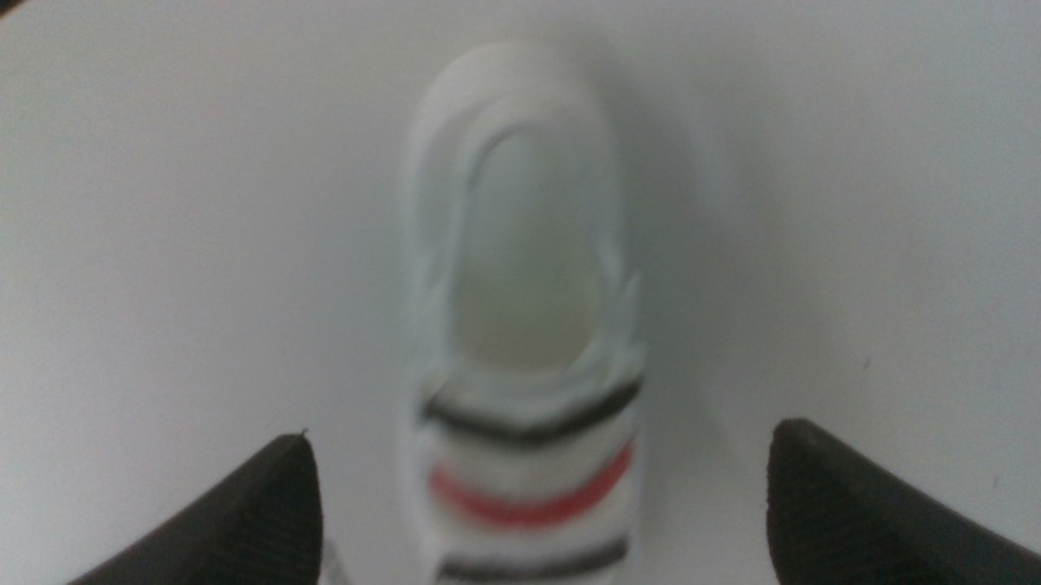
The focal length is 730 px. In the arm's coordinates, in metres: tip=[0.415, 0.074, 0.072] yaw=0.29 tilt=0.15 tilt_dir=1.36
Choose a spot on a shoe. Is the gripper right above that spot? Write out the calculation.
Shoe: at (522, 437)
Where the gripper would land: (526, 365)
Offset right in the image ≈ -0.003 m
Offset up in the image ≈ -0.014 m
Image right, in the arm's axes = (cos(yaw), sin(yaw)) = (cos(0.29), sin(0.29)) = (0.958, 0.286)
Image up, in the arm's axes = (-sin(yaw), cos(yaw)) = (-0.286, 0.958)
Move = offset right · image right + offset up · image up = -0.003 · (0.958, 0.286) + (-0.014) · (-0.286, 0.958) = (0.001, -0.014) m
Goal = tip + move = (0.415, 0.074) + (0.001, -0.014) = (0.416, 0.060) m
Length of the move = √(0.001² + (-0.014)²) = 0.014 m
Lined up (within 0.02 m)? 0.014 < 0.02, so yes
